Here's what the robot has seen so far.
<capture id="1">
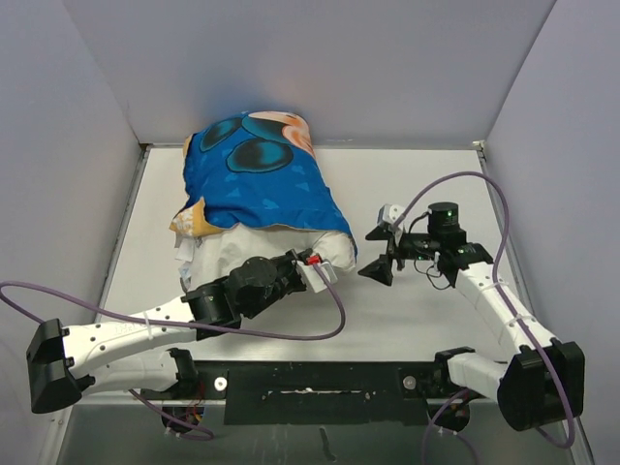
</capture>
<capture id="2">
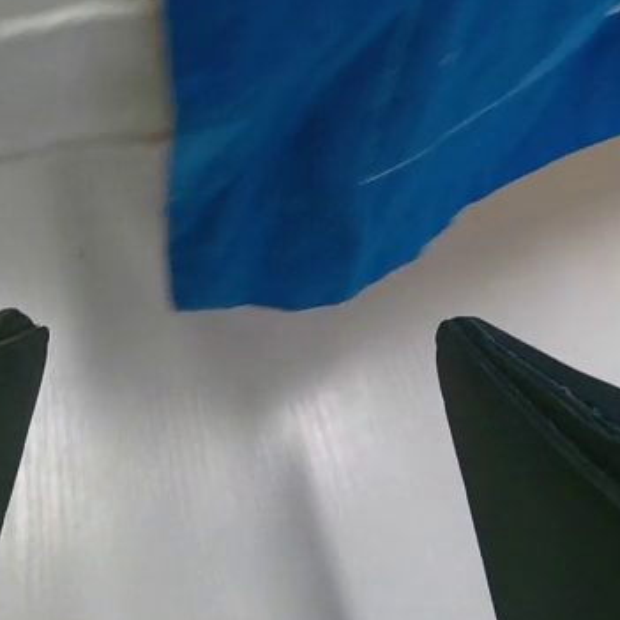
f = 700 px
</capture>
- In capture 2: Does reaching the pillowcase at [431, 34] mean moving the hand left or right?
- right
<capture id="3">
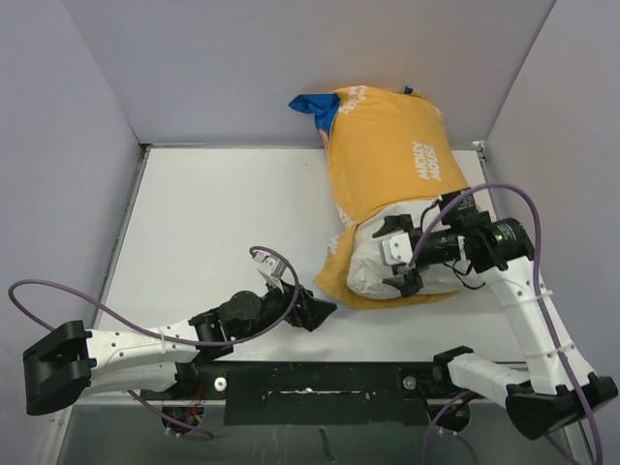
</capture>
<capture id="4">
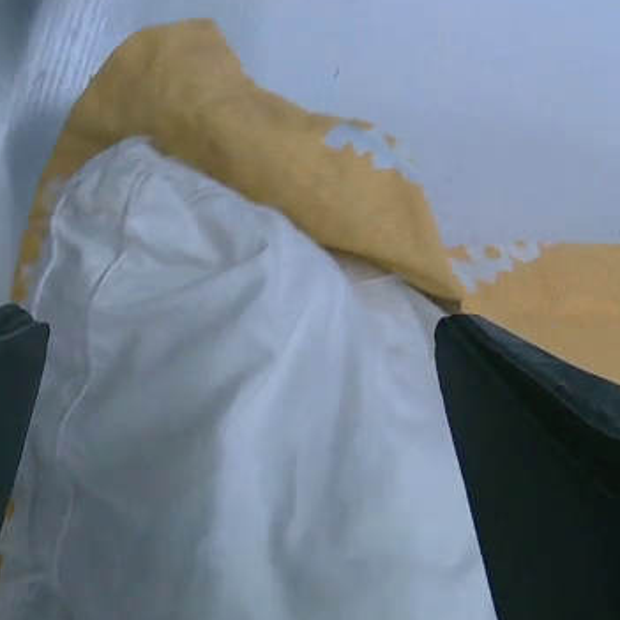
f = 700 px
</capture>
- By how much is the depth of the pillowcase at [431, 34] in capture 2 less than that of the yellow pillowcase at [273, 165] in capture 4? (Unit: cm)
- 14cm
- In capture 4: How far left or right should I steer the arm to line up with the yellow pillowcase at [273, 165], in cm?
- right 1cm
